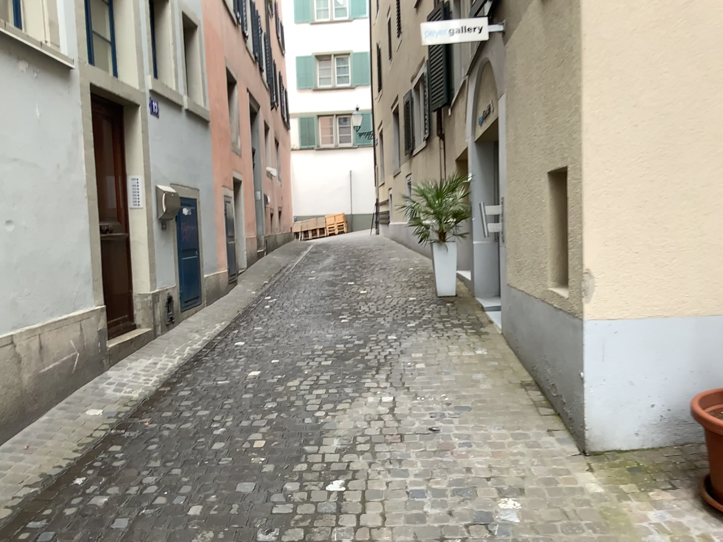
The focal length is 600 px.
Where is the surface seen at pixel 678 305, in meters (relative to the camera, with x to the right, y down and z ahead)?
(1.70, 0.18, 3.15)

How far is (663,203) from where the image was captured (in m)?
3.09

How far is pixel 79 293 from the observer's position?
4.47 metres

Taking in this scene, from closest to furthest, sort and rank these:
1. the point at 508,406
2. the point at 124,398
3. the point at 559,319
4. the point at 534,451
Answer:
1. the point at 534,451
2. the point at 559,319
3. the point at 508,406
4. the point at 124,398

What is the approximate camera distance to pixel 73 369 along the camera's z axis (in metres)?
4.34

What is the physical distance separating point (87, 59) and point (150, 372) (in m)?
2.57

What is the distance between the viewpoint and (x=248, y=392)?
443cm

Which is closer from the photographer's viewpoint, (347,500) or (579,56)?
(347,500)

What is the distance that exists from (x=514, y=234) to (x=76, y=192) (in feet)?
11.1

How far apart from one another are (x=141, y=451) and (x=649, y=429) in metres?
2.82

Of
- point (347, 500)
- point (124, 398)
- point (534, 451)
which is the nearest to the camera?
point (347, 500)

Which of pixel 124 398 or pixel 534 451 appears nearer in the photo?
pixel 534 451

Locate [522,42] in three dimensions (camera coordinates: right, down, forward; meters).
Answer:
(1.20, -1.65, 4.30)

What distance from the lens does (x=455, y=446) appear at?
3.34 m

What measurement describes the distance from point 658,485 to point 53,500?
291 centimetres

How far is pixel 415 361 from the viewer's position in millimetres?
4980

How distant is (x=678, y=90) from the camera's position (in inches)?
120

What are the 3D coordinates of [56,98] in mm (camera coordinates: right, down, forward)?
(-2091, -1207, 4188)

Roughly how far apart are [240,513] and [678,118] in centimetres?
290

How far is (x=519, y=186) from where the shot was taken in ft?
14.9

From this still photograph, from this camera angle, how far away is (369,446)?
3387mm

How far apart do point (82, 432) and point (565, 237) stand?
3.16 meters

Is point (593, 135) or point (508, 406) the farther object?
point (508, 406)
